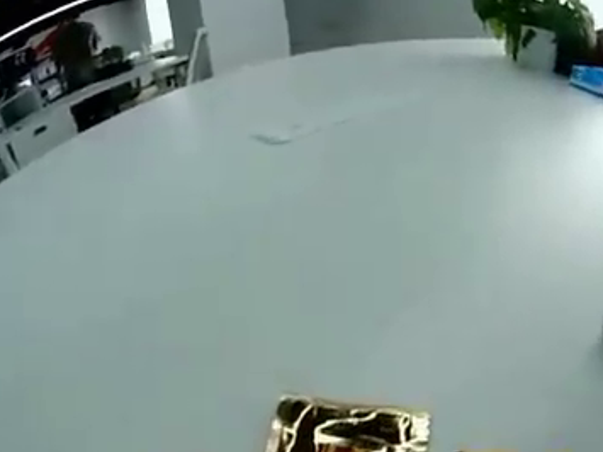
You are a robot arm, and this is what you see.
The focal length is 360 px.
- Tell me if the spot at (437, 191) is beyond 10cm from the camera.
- Yes
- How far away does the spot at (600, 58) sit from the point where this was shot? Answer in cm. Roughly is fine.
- Approximately 66cm.
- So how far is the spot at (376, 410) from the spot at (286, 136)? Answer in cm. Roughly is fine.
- Roughly 32cm in a straight line.
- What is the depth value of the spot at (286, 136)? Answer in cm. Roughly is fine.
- The depth is 40cm.
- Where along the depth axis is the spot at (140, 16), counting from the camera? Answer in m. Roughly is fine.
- The depth is 4.66m.
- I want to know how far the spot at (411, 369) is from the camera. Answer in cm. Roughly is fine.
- Its depth is about 15cm.
